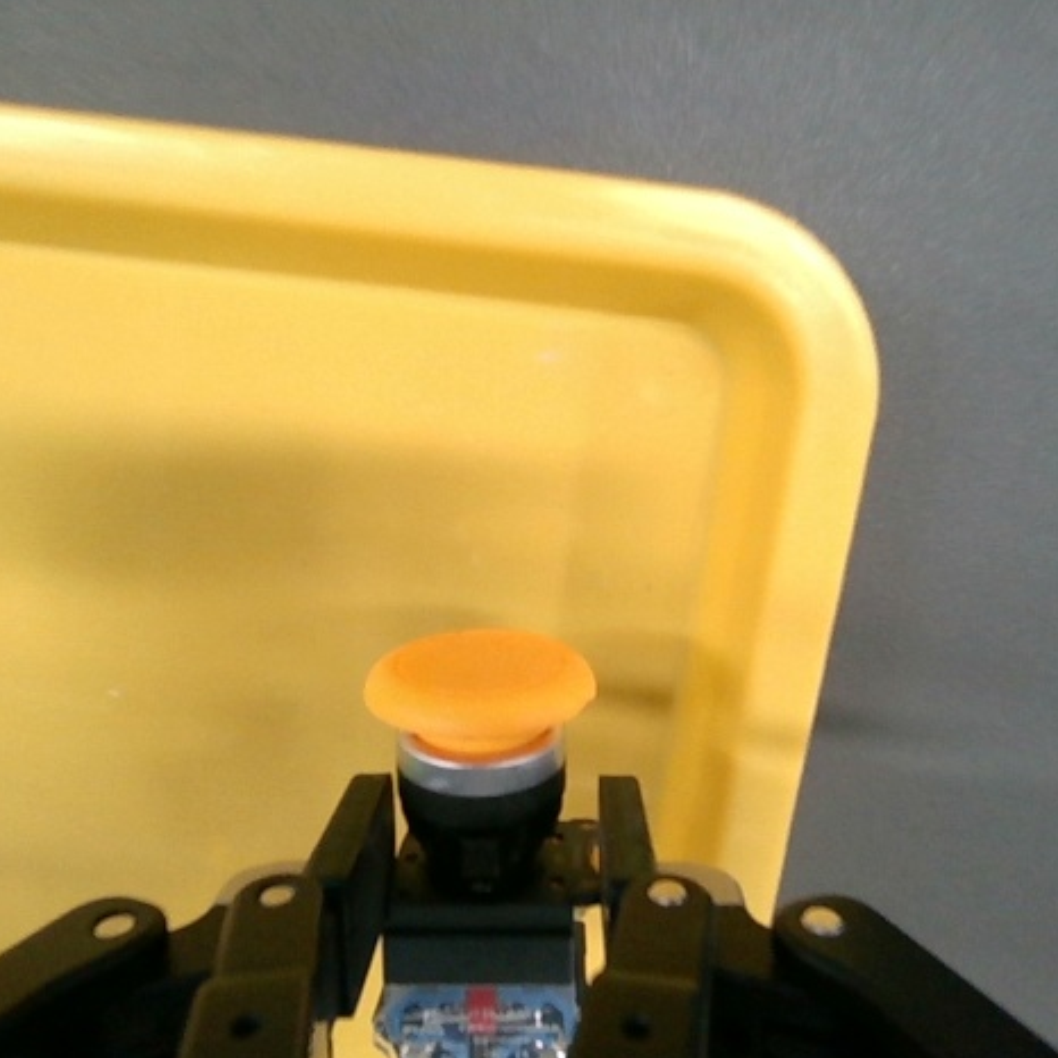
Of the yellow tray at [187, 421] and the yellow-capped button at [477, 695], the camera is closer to the yellow-capped button.
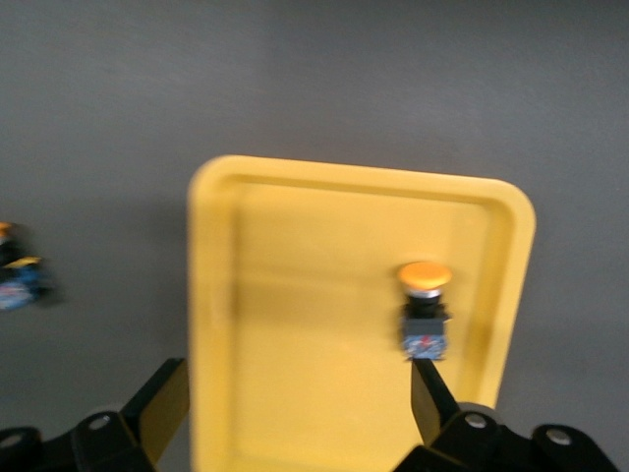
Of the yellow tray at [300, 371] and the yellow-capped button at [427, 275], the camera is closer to the yellow-capped button.
